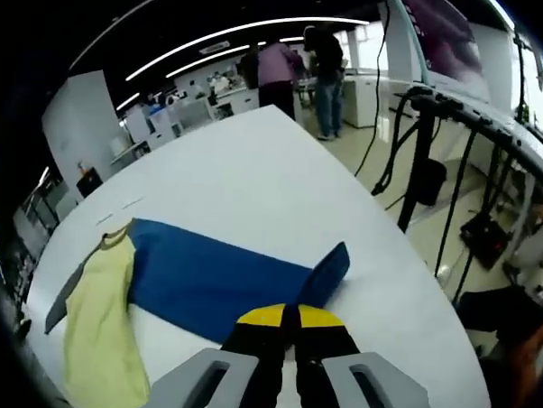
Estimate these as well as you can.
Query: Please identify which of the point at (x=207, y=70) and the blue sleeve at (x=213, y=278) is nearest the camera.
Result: blue sleeve at (x=213, y=278)
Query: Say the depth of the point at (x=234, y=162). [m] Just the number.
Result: 0.402
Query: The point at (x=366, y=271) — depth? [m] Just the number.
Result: 0.159
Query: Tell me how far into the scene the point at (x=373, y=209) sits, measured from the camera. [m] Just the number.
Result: 0.212
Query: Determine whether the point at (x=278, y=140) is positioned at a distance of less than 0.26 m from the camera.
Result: no
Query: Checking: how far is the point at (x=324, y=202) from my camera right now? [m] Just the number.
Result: 0.242
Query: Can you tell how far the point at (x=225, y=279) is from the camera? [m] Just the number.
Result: 0.191
